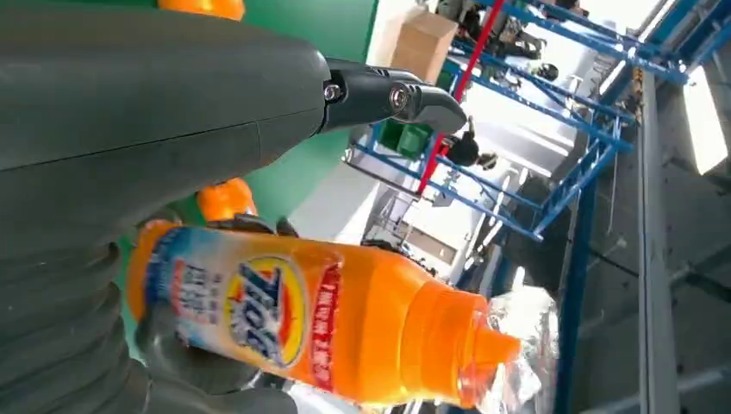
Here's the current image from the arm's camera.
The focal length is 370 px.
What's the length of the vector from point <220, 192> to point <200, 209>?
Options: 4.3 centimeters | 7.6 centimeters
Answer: 4.3 centimeters
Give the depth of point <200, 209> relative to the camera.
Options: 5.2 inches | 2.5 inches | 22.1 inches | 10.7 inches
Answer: 22.1 inches
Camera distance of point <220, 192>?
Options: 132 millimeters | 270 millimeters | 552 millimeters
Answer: 552 millimeters
